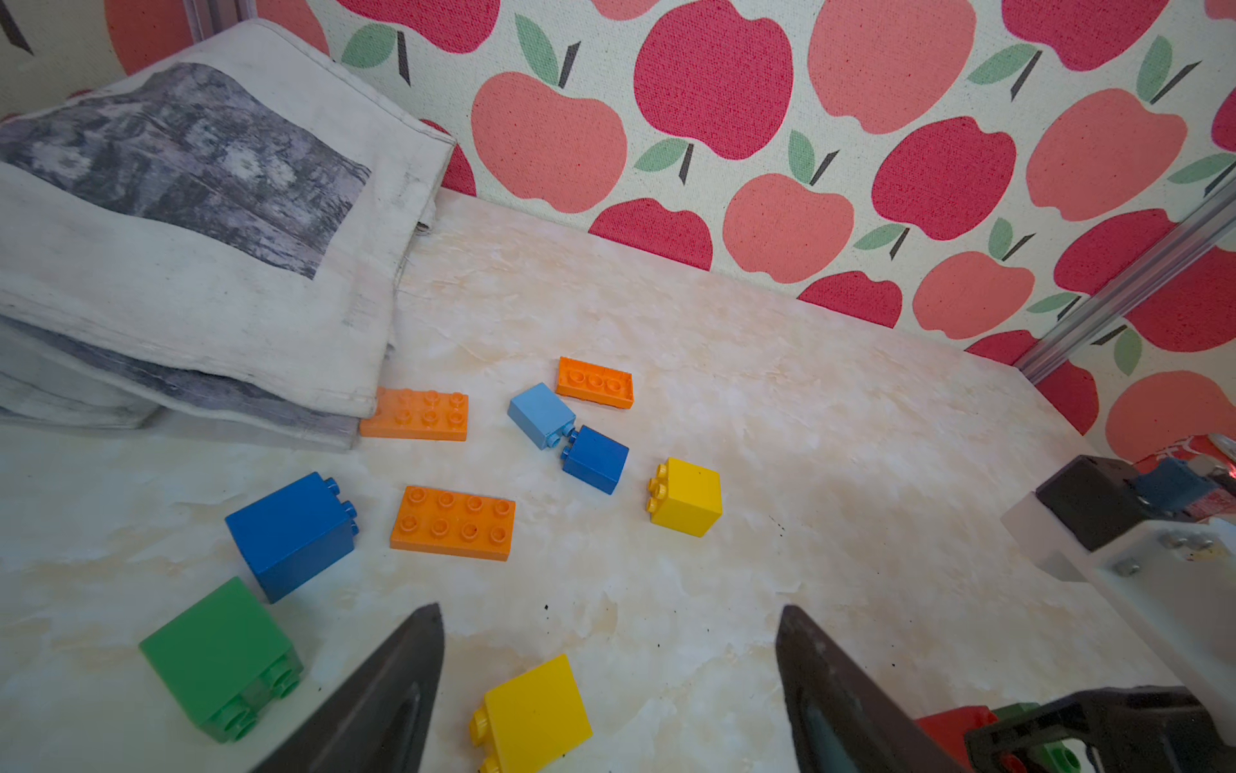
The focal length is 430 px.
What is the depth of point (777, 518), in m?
0.34
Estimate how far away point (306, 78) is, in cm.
38.6
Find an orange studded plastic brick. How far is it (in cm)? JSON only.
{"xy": [589, 382], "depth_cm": 35.5}
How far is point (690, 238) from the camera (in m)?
0.61
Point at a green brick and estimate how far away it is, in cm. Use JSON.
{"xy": [221, 656], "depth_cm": 16.3}
